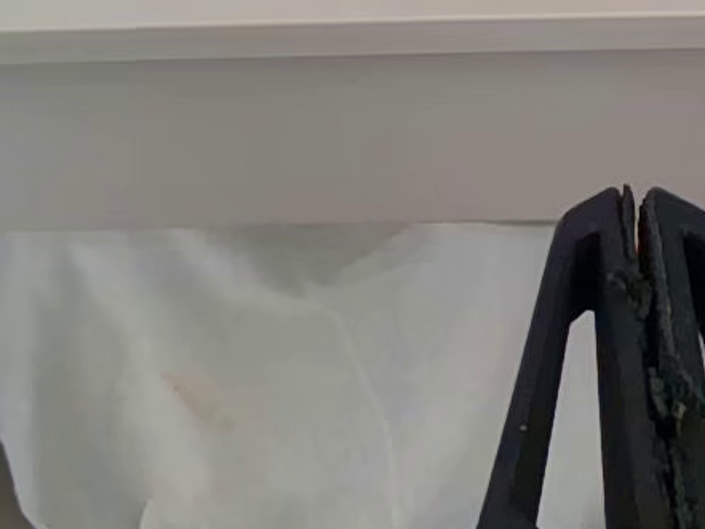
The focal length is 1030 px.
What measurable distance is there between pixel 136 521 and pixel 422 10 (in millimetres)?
510

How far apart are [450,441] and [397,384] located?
0.171 ft

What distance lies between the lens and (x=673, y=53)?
1.201ft

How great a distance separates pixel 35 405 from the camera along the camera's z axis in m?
0.697

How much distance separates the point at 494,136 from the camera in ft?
1.328

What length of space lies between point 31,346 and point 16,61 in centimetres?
29.8

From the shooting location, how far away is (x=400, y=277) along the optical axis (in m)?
0.601

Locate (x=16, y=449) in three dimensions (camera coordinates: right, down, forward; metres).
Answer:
(-0.214, 0.121, 0.724)

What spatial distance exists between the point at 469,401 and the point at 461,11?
0.321m

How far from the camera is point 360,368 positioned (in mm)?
645

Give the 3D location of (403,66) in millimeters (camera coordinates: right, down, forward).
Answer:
(20, -74, 387)

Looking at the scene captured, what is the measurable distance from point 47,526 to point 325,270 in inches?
11.87

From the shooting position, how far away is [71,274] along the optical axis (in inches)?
25.19

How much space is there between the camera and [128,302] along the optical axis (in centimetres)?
64.9

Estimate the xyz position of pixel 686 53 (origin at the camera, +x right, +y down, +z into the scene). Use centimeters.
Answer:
(12.2, -7.8, 36.5)

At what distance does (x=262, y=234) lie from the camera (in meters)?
0.602

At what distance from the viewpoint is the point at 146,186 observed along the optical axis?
450 mm
